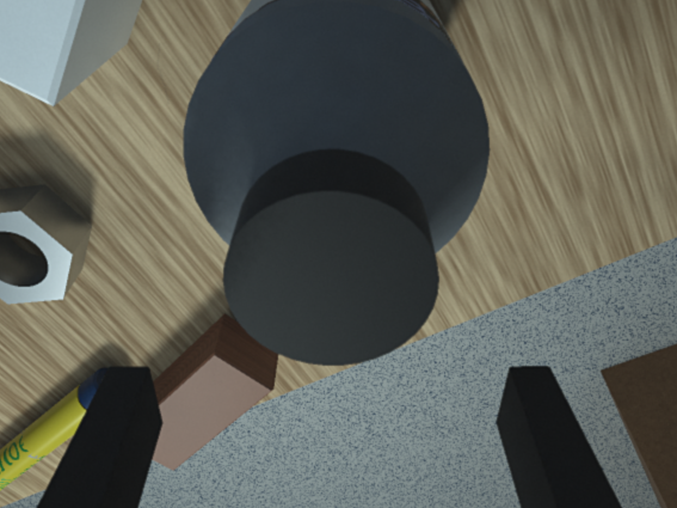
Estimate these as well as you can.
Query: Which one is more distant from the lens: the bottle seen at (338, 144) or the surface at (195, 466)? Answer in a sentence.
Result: Of the bottle seen at (338, 144) and the surface at (195, 466), the camera is farther from the surface at (195, 466).
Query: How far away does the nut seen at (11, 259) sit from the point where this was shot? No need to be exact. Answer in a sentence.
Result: The depth of the nut seen at (11, 259) is 23 centimetres.
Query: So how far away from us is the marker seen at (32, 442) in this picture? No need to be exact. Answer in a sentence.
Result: By my estimate, the marker seen at (32, 442) is 28 centimetres from the camera.
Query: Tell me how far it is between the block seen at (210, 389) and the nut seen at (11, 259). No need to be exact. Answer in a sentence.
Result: The Euclidean distance from the block seen at (210, 389) to the nut seen at (11, 259) measures 9 centimetres.
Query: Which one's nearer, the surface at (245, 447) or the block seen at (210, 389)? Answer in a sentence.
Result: Between the surface at (245, 447) and the block seen at (210, 389), the one more in the foreground is the block seen at (210, 389).
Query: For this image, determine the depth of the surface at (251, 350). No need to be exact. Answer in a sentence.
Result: Relative to the camera, the surface at (251, 350) sits at a depth of 25 centimetres.
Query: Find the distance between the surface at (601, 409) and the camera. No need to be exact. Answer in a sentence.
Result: The surface at (601, 409) sits 153 centimetres from the camera.
